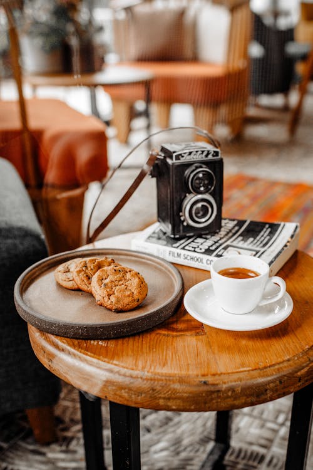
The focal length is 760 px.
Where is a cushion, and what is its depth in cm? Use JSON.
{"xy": [155, 33], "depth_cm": 349.7}
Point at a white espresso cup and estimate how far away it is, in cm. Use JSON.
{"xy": [243, 287], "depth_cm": 90.1}
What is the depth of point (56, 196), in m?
1.827
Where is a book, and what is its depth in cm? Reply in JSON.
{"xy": [223, 242], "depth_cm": 108.3}
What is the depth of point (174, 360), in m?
0.867
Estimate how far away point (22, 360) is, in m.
1.222
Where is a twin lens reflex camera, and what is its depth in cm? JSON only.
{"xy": [189, 188], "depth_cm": 107.7}
